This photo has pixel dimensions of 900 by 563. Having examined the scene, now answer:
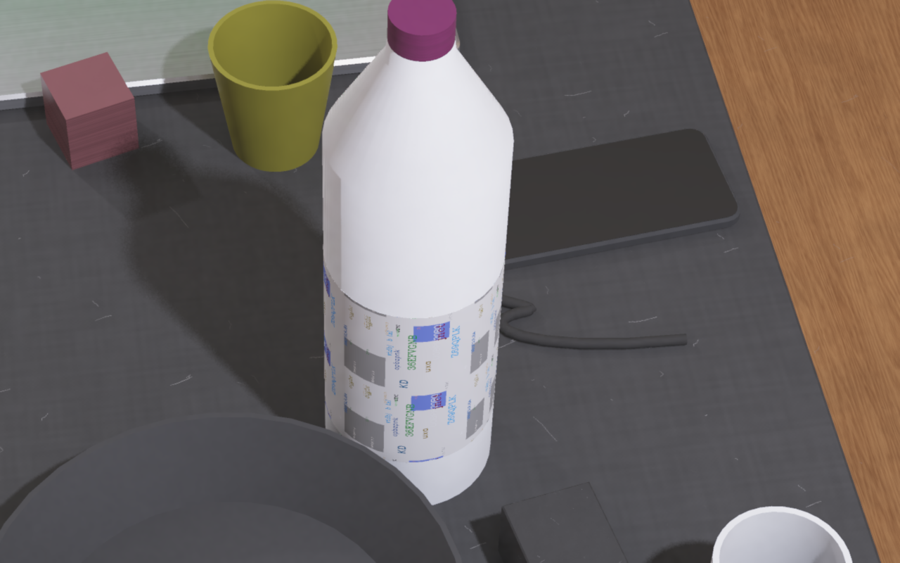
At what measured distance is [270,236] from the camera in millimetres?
1369

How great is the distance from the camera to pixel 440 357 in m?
1.16

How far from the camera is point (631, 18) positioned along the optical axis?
4.908ft

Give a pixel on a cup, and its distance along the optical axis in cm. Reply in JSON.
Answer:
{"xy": [273, 60], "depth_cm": 140.7}

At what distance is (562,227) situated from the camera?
1.37m

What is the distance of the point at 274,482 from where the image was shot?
1.24 metres

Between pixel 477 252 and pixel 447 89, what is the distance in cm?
9.2

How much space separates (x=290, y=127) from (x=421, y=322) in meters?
0.27

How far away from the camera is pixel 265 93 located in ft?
4.39

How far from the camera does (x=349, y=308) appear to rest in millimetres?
1146

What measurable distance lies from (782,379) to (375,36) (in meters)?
0.34

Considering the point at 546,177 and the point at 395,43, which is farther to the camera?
the point at 546,177

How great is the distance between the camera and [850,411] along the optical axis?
2070mm

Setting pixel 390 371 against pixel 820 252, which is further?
pixel 820 252

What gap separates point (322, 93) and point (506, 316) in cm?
16.7

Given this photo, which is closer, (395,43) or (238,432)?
(395,43)

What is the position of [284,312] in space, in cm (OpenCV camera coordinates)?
(-9.2, 1.7, 133.3)

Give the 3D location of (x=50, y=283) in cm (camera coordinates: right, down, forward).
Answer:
(-22.3, 0.1, 134.1)
